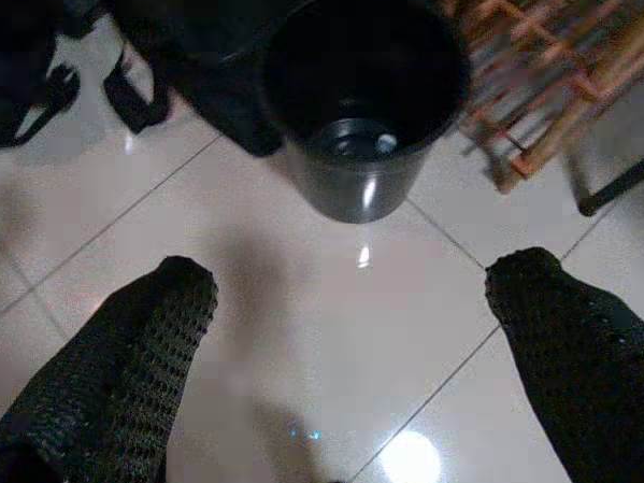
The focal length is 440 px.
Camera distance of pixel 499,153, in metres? 0.73
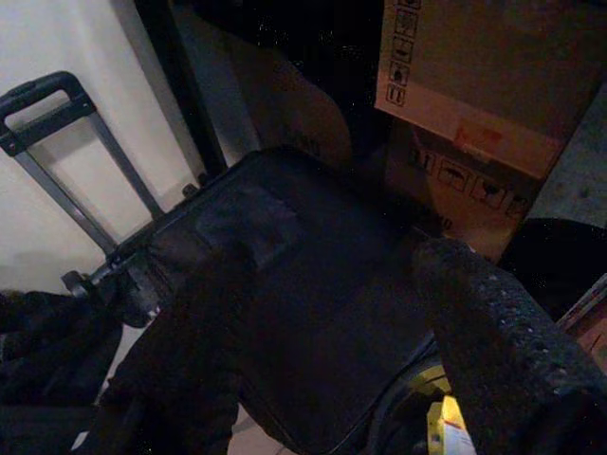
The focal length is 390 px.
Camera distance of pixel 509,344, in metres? 0.06
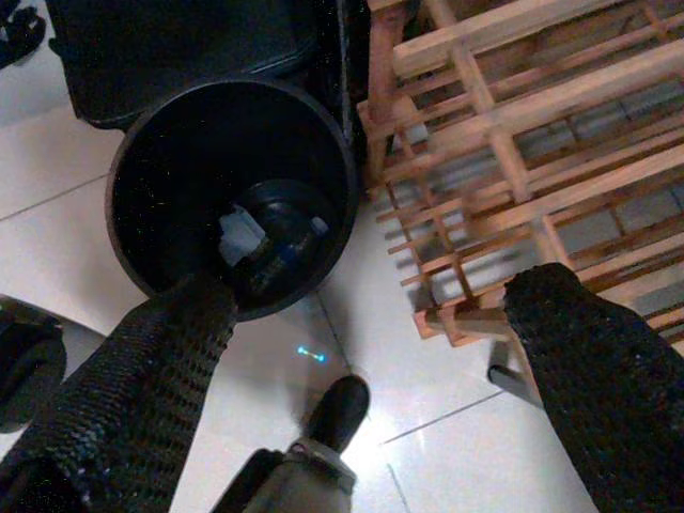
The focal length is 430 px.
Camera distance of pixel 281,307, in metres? 0.39
